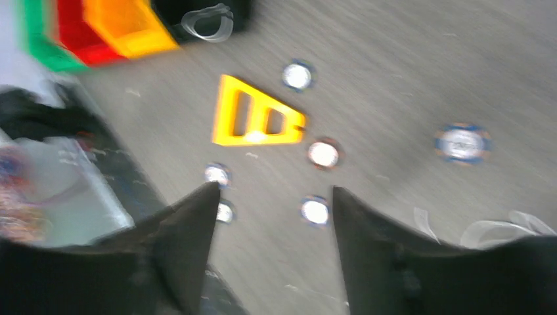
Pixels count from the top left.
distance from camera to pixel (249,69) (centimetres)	38.1
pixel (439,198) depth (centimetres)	28.4
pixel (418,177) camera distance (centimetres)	29.2
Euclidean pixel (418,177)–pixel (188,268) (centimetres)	26.0
